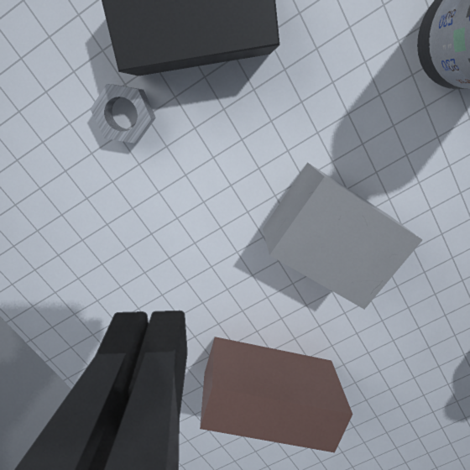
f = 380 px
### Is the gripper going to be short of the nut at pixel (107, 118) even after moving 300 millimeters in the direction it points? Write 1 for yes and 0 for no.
0

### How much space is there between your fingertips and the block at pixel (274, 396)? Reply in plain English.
It measures 180 millimeters.

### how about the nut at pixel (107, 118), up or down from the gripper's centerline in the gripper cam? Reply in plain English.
Should be up.

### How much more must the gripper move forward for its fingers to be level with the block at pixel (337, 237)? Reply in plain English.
Roughly 116 millimeters.

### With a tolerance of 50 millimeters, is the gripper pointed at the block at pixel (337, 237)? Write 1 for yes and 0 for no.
0

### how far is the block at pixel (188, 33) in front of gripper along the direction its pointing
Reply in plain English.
Around 120 millimeters forward.

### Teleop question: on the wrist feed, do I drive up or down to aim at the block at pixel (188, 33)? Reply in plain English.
Up, in the image.

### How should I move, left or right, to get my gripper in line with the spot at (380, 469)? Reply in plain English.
For the spot at (380, 469), it's right.

